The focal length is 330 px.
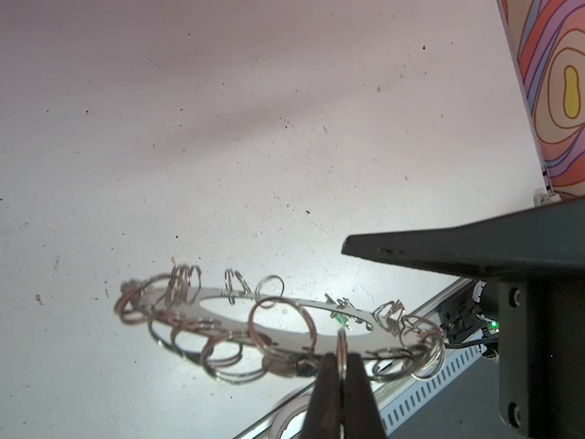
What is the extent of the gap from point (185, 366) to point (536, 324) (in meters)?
0.39

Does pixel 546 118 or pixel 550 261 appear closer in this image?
pixel 550 261

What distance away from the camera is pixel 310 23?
43.6 cm

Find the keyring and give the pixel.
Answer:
(369, 336)

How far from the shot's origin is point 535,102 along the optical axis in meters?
0.61

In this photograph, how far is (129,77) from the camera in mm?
383

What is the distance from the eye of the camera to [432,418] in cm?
50.8

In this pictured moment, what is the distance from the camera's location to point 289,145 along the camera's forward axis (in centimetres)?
43.7

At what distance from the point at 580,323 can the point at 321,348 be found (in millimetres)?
94

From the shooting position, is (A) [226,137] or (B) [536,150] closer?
(A) [226,137]

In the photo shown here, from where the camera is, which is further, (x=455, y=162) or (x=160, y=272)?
(x=455, y=162)

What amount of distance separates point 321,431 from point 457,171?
0.54 metres

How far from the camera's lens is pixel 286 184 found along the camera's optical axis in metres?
0.44

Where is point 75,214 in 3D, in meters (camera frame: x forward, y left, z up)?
(0.378, 0.222, 0.007)

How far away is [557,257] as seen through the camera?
0.255 ft

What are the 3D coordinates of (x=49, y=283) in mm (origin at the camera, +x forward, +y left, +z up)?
(375, 241, -57)

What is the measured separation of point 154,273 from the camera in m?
0.40

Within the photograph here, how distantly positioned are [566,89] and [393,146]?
40.2cm
